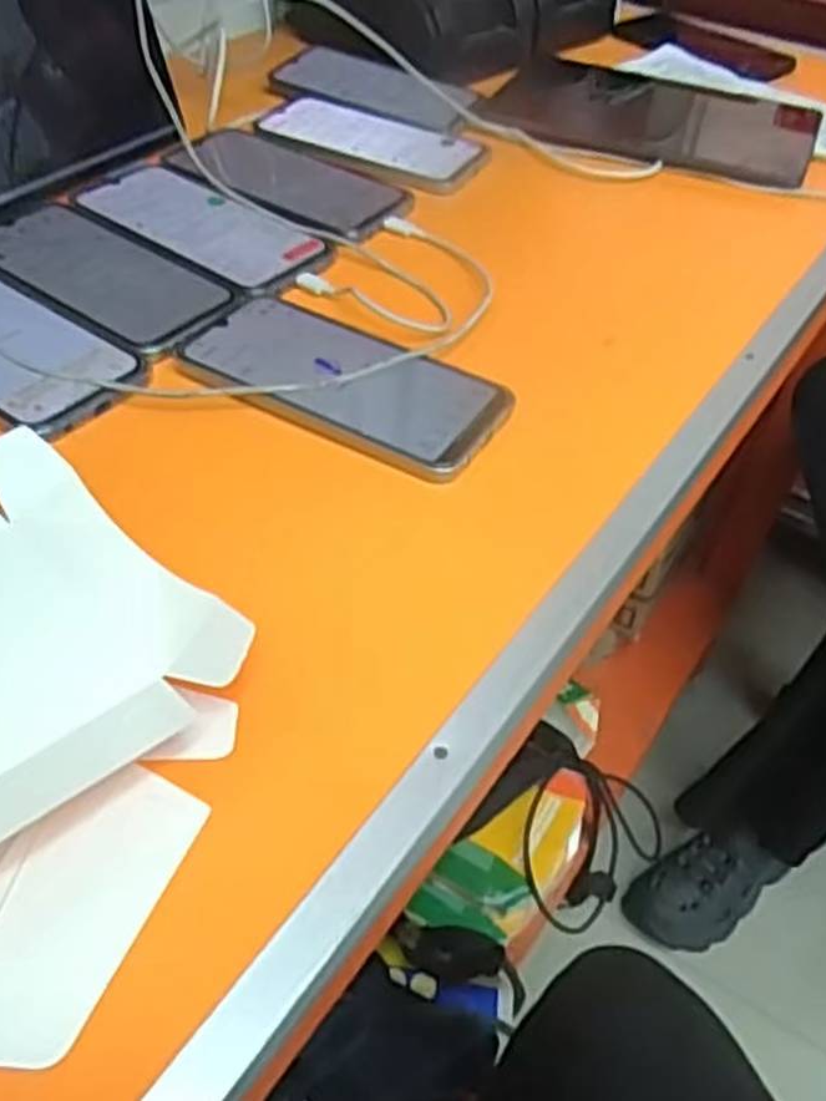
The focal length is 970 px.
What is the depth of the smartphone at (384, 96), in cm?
79.1
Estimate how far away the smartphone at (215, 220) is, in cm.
62.4
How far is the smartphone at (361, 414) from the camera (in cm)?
51.0
